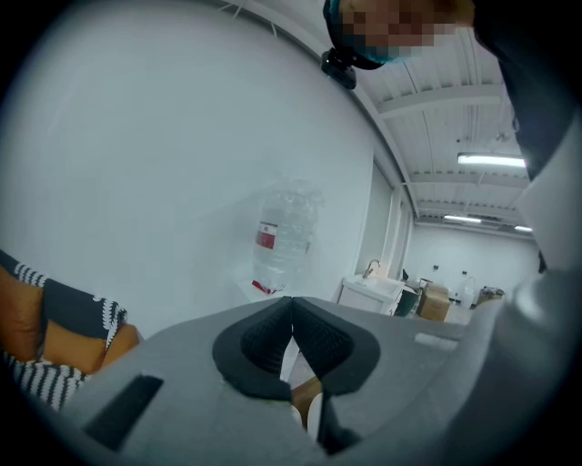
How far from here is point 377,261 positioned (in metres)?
1.52

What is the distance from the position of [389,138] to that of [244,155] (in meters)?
2.12

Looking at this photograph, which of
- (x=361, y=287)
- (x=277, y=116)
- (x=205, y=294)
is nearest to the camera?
(x=205, y=294)

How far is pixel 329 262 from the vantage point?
1.13 m

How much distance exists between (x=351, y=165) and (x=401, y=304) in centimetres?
233.4

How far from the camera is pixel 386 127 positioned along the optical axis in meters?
1.36

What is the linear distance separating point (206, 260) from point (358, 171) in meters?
1.53

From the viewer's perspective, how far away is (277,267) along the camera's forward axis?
54.0cm

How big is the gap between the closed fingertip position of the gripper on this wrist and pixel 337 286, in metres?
1.34

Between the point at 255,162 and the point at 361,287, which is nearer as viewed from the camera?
the point at 255,162

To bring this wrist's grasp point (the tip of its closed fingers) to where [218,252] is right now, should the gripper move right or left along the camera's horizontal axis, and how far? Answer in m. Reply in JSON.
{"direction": "left", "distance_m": 0.360}

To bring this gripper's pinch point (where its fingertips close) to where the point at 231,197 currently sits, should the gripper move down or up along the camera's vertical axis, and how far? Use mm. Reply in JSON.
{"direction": "up", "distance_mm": 215}

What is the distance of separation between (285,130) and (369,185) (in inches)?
48.68

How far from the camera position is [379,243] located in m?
2.34

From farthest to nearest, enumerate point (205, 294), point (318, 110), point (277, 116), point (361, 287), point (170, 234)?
point (361, 287) > point (318, 110) > point (277, 116) > point (205, 294) > point (170, 234)

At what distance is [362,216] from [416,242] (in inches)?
181.38

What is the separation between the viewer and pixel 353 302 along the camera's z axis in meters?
1.19

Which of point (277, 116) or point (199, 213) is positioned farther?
point (277, 116)

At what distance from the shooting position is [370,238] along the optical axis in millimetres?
1990

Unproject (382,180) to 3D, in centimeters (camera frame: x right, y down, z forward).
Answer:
(170.0, -95.1, 221.5)

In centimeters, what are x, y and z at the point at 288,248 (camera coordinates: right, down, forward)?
(-1.1, 6.7, 54.7)

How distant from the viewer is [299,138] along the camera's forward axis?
2.652ft

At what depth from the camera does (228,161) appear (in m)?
0.59

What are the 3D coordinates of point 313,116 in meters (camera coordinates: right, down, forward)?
(0.165, -0.865, 0.856)

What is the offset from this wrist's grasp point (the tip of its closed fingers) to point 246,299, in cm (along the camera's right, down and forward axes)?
(-20.1, 24.4, 43.4)

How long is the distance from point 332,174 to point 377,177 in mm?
1612
